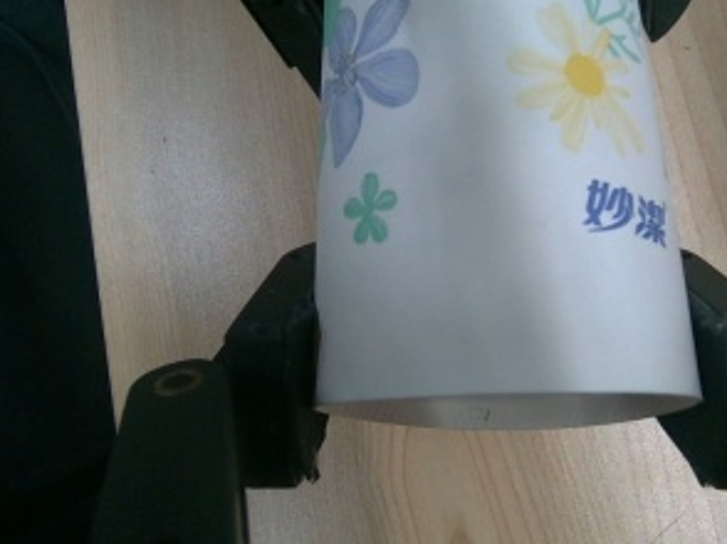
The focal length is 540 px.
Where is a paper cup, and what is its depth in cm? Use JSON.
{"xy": [505, 307], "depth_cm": 6.0}
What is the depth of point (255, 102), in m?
0.180
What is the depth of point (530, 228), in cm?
6.2
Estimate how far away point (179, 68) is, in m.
0.184
